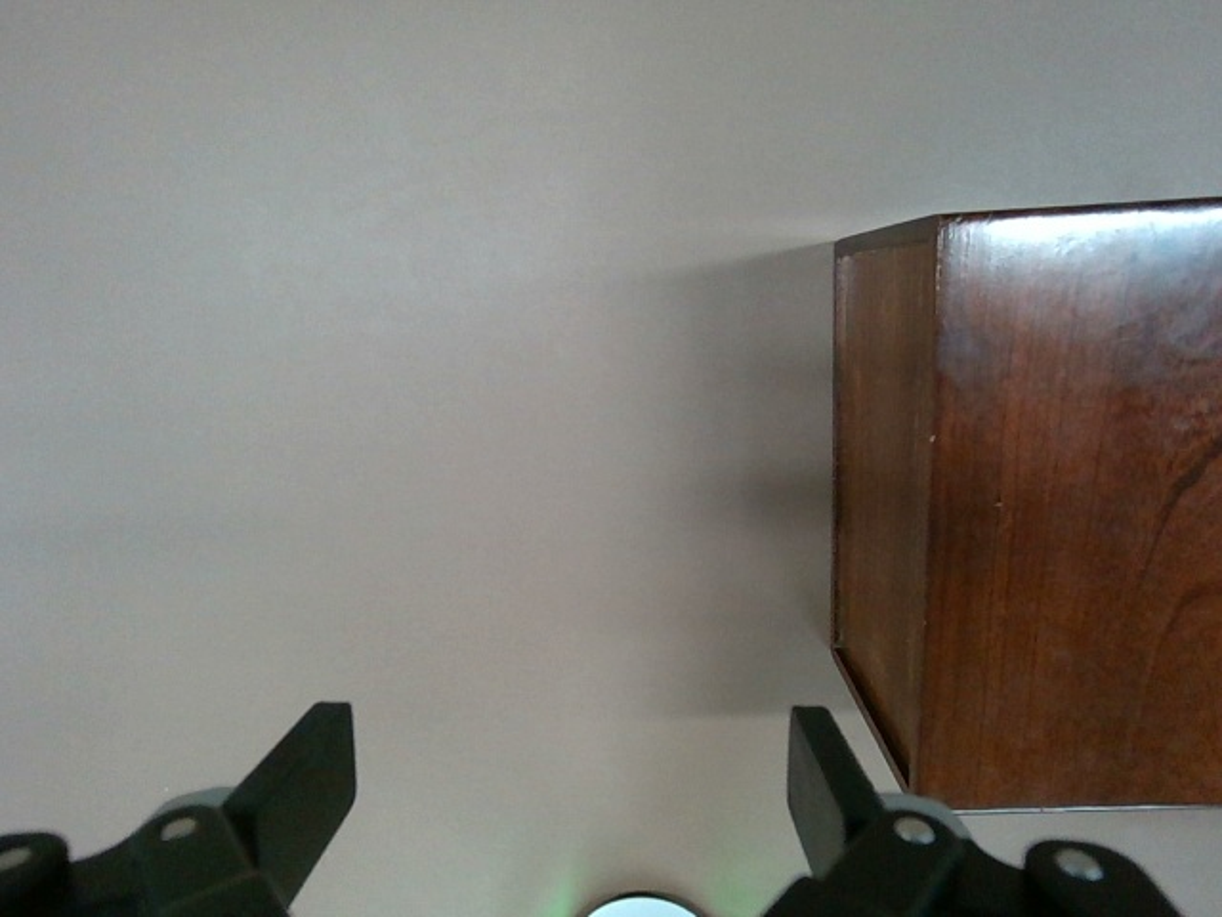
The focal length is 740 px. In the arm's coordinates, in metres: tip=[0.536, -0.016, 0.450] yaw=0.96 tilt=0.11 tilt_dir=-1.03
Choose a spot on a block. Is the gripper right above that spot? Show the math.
Block: pixel (1028, 562)
Going straight down, the gripper lands at: (629, 436)
Offset right in the image ≈ 0.226 m
Offset up in the image ≈ -0.042 m
Image right, in the arm's axes = (cos(yaw), sin(yaw)) = (cos(0.96), sin(0.96)) = (0.574, 0.819)
Image up, in the arm's axes = (-sin(yaw), cos(yaw)) = (-0.819, 0.574)
Move = offset right × image right + offset up × image up = 0.226 × (0.574, 0.819) + (-0.042) × (-0.819, 0.574) = (0.164, 0.161) m
New position = tip + move = (0.536, -0.016) + (0.164, 0.161) = (0.700, 0.145) m
Distance to move = √(0.164² + 0.161²) = 0.230 m
Lined up (within 0.02 m)? 0.230 ≥ 0.02, so no
